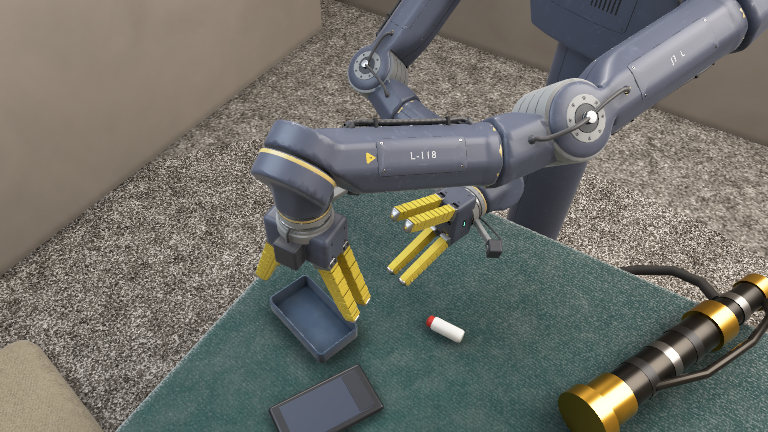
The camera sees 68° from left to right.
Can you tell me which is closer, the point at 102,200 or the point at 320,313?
the point at 320,313

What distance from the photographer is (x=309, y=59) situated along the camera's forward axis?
2923 mm

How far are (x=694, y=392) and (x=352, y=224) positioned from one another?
28.54 inches

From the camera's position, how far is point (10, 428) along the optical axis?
152.6 cm

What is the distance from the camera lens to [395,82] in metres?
1.104

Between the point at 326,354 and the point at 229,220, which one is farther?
the point at 229,220

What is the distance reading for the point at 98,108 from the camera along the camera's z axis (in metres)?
2.055

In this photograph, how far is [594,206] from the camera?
7.545 feet

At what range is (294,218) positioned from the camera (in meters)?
0.634

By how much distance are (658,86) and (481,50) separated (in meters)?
2.406

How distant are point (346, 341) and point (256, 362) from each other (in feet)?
0.540

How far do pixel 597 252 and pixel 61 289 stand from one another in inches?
75.57

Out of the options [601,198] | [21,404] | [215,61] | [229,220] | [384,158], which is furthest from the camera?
[215,61]

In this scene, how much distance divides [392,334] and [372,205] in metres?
0.330

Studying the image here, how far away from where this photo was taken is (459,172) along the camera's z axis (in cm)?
65.1

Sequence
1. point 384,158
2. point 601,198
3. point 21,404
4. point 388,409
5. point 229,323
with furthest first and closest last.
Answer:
point 601,198
point 21,404
point 229,323
point 388,409
point 384,158

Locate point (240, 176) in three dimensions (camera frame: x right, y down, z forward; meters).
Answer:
(-0.590, -0.162, 2.347)

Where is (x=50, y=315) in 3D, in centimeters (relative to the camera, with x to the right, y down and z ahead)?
(-110.4, 32.9, 188.9)

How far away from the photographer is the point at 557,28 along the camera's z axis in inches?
43.63

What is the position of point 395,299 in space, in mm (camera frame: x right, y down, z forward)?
(23, 164, 1122)

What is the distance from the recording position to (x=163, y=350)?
1.819 meters

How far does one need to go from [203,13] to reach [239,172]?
0.655 metres
